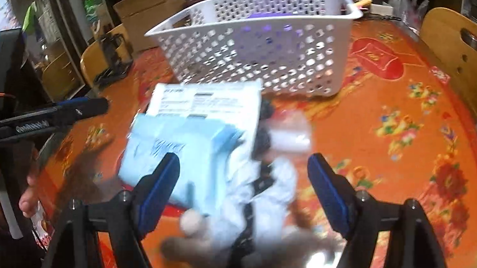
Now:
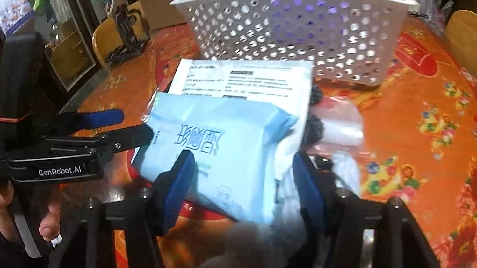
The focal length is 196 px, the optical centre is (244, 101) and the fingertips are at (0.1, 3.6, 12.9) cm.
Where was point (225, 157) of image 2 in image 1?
[186, 164]
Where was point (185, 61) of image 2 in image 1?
[160, 86]
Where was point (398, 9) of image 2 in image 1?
[341, 25]
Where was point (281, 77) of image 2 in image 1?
[235, 96]
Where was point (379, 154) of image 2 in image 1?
[331, 159]
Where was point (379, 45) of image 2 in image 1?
[327, 60]
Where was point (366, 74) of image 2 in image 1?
[319, 86]
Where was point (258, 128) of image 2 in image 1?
[207, 141]
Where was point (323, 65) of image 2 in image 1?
[278, 82]
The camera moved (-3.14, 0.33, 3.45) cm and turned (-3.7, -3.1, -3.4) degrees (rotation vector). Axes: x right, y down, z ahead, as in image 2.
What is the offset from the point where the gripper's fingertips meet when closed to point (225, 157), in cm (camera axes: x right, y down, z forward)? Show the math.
Same point in image 1: (186, 164)
Lens distortion: too large to triangulate
Estimated depth ~ 12.4 cm
Right of the camera = (x - centre x) * depth / focal length = (225 - 244) * 12.4 / 196 = -1.2 cm
Down from the camera = (y - centre y) * depth / focal length = (157 - 101) * 12.4 / 196 = 3.5 cm
From the fingertips = (right, down, depth) - fingertips = (-1.2, 3.5, 12.4) - (0.1, 3.6, 12.9) = (-1.3, -0.1, -0.5) cm
Would closing now pinch that exact spot? yes
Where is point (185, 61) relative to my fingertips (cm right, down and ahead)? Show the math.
Same point in image 1: (160, 86)
Lens distortion: too large to triangulate
Estimated depth ~ 22.9 cm
Right of the camera ~ -7.3 cm
Down from the camera ~ -4.9 cm
From the fingertips = (right, down, depth) - fingertips = (-7.3, -4.9, 22.9) - (0.1, 3.6, 12.9) = (-7.4, -8.5, 10.0) cm
Would closing now pinch that exact spot? no
